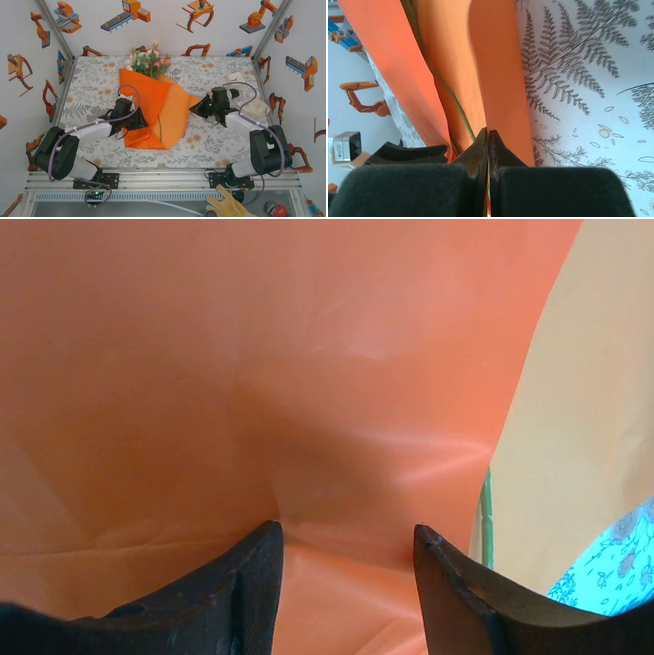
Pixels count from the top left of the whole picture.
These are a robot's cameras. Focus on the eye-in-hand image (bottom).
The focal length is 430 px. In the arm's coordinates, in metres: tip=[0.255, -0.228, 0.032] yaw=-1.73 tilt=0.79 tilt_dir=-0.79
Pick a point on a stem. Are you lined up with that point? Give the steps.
Stem: at (487, 526)
Where the gripper would land if it went straight down: (324, 516)
Error right in the picture ~ 0.095 m
Error up in the picture ~ -0.023 m
Picture right, in the arm's axes = (cos(yaw), sin(yaw)) = (cos(-1.73), sin(-1.73)) = (-0.159, -0.987)
Picture up, in the arm's axes = (-sin(yaw), cos(yaw)) = (0.987, -0.159)
Move = error right * picture right + error up * picture up = 0.095 * (-0.159, -0.987) + (-0.023) * (0.987, -0.159) = (-0.038, -0.090) m
New position = tip + move = (0.255, -0.228) + (-0.038, -0.090) = (0.217, -0.318) m
Distance to move = sqrt((-0.038)**2 + (-0.090)**2) = 0.098 m
Lined up (within 0.02 m)? 0.098 >= 0.02, so no
